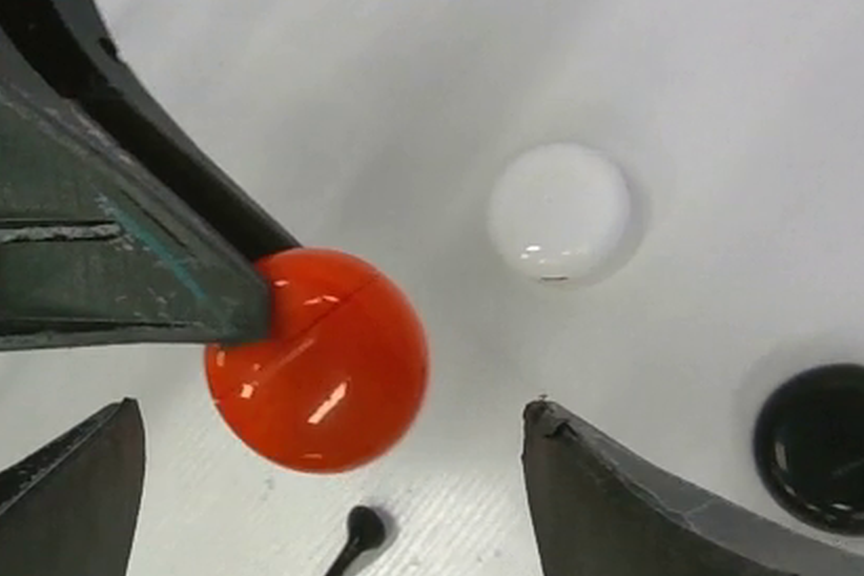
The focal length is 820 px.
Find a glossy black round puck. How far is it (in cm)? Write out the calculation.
Position in the image: (850, 438)
Edge pixels: (850, 364), (850, 532)
Apparent size = 532 - 364 = 168 px
True size ≈ 4.7 cm
Depth = focal length · true size / apparent size = 820 · 4.7 / 168 = 22.9 cm
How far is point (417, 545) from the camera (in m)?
0.290
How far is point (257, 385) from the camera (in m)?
0.166
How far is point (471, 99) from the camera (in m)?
0.324
